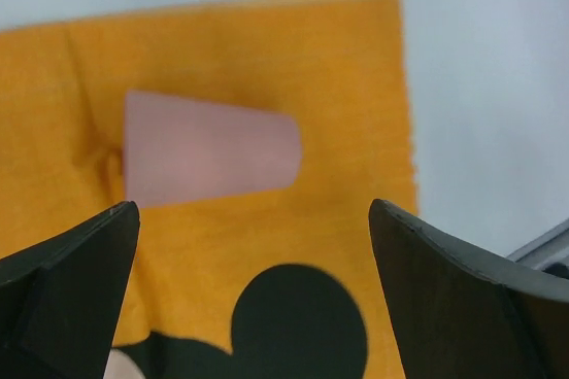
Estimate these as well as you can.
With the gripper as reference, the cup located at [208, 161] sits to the left.
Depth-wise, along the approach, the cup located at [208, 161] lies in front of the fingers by 14.9 centimetres.
